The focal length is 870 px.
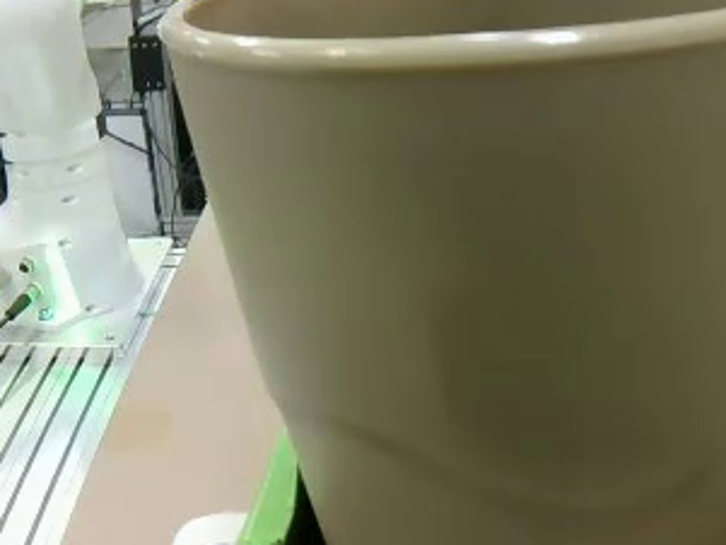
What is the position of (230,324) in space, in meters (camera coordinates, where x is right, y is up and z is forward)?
(-0.098, -0.039, 0.640)

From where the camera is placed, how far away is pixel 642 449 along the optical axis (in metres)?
0.080

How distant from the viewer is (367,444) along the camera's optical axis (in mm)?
87

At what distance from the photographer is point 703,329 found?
0.240 ft

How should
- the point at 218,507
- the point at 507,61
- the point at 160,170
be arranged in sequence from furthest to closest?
the point at 160,170 > the point at 218,507 > the point at 507,61

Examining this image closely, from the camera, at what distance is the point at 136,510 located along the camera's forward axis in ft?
1.543

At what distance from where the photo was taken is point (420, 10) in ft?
0.412

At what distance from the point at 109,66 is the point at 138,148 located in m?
0.271

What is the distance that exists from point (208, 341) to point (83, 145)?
1.108ft

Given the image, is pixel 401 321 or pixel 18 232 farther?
pixel 18 232

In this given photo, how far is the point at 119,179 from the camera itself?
270.6cm

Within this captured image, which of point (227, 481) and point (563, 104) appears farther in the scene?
point (227, 481)

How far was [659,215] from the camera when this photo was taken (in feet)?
0.215

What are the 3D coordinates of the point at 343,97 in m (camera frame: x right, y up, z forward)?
(-0.002, 0.013, 0.064)

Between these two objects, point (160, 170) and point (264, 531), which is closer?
point (264, 531)

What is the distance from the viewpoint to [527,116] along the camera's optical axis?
6.1 cm

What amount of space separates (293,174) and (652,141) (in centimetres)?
2.9

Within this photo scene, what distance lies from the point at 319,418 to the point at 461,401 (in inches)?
0.74

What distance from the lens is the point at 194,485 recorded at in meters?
0.489

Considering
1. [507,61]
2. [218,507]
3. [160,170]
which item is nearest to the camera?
[507,61]

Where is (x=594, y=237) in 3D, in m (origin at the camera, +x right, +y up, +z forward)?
(0.018, 0.003, 0.066)

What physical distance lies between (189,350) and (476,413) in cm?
55.1

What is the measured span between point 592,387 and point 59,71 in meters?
0.804
